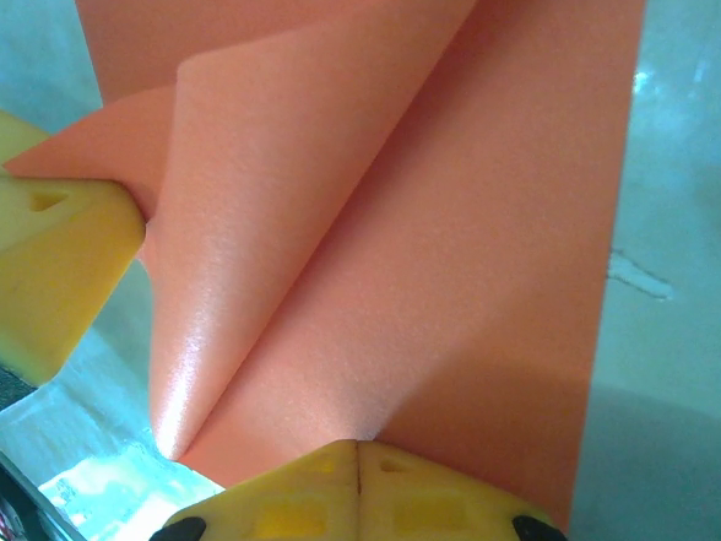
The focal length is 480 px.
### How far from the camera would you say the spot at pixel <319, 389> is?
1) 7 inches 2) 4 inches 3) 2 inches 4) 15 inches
2

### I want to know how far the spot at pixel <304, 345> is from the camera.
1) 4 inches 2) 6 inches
1

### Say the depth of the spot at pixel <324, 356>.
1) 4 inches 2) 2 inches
1

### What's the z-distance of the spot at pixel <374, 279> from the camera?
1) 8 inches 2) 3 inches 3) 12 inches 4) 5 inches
2

